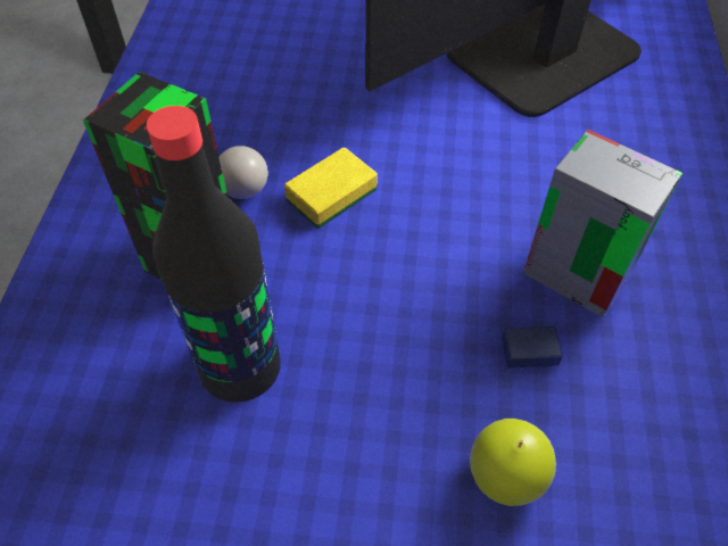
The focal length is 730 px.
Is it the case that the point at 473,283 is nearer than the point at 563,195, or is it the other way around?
the point at 563,195

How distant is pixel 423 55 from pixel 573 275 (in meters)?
0.293

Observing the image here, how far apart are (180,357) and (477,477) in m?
0.296

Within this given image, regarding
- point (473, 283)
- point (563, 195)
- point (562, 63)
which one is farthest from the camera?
point (562, 63)

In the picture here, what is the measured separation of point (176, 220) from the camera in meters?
0.485

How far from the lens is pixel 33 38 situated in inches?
81.76

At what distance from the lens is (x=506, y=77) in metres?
0.911

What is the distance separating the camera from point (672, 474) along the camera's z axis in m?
0.619

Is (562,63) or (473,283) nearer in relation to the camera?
(473,283)

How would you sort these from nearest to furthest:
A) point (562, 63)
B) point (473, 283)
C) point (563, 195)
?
point (563, 195) → point (473, 283) → point (562, 63)

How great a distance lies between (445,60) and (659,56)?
0.285 metres

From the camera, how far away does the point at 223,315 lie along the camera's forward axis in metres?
0.543

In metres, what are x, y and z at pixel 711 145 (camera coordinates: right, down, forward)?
(0.413, -0.152, 0.856)

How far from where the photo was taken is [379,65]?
0.757 metres

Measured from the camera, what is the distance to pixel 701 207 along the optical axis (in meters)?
0.798

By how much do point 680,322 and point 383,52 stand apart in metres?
0.403

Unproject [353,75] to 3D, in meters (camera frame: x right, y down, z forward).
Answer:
(-0.014, -0.252, 0.927)

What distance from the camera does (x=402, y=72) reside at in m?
0.788

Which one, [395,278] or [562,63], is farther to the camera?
[562,63]

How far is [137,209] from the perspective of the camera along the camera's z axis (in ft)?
2.123

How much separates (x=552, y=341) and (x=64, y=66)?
177.9cm

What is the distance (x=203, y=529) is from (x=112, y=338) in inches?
8.32

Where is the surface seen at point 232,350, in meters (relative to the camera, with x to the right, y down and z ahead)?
(-0.106, 0.063, 0.585)
